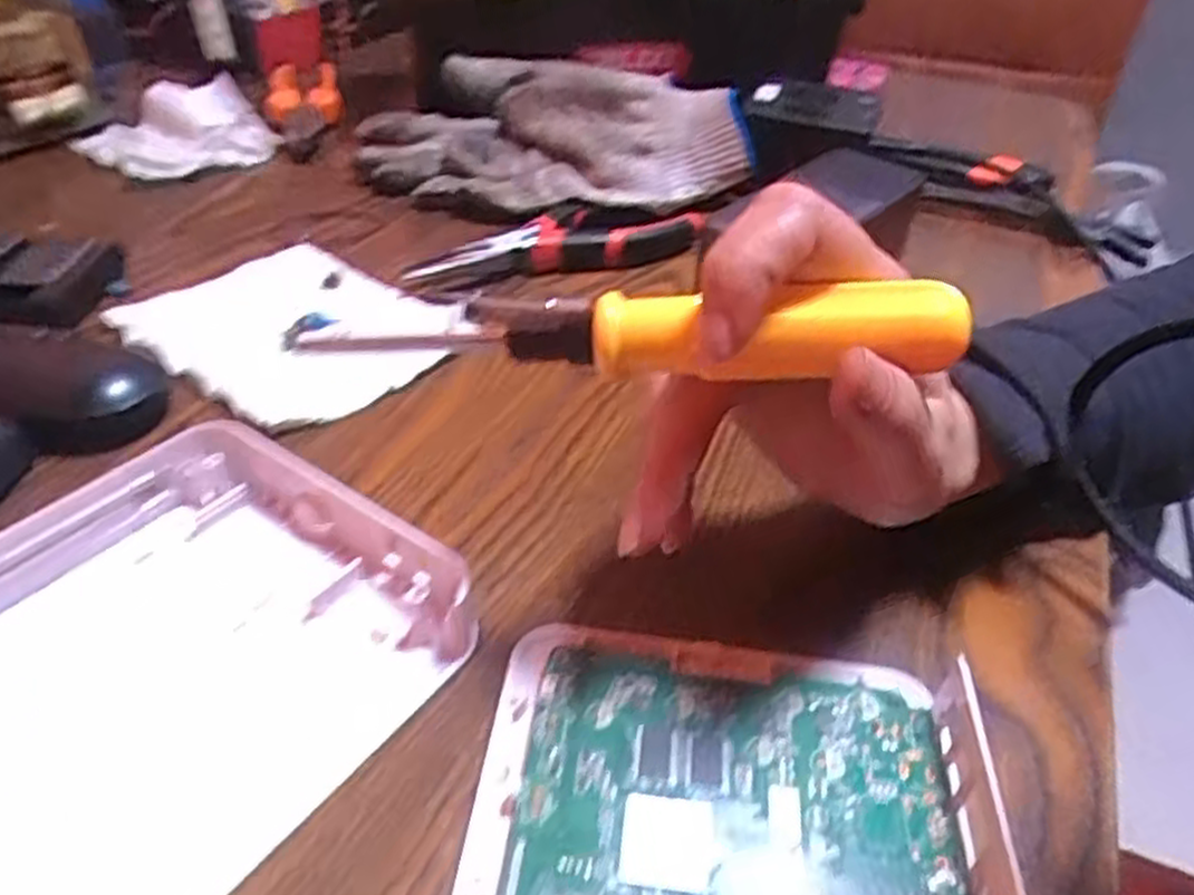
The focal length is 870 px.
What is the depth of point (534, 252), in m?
0.44
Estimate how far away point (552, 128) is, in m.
0.49
